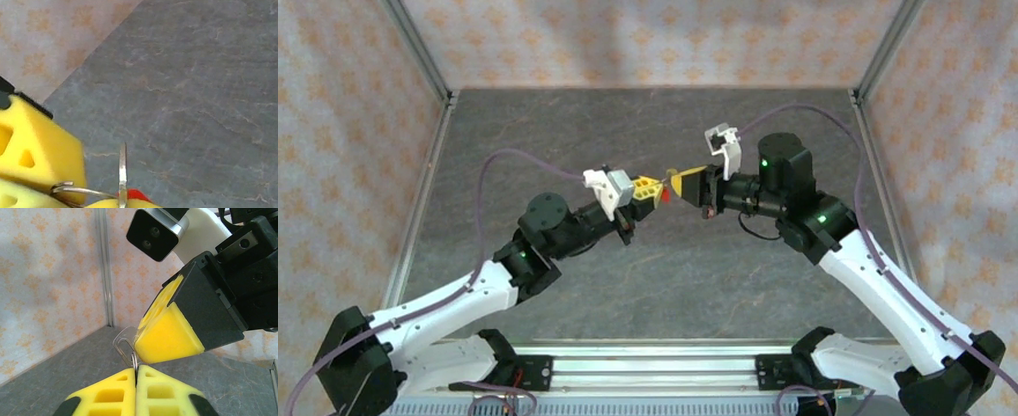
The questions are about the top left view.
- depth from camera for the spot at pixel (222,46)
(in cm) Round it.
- 57 cm
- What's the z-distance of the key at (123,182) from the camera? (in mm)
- 89 mm
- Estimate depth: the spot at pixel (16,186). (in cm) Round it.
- 11 cm
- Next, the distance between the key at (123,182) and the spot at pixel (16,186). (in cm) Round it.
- 4 cm
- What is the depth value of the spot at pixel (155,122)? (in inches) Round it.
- 22 in
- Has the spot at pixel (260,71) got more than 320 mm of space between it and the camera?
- Yes
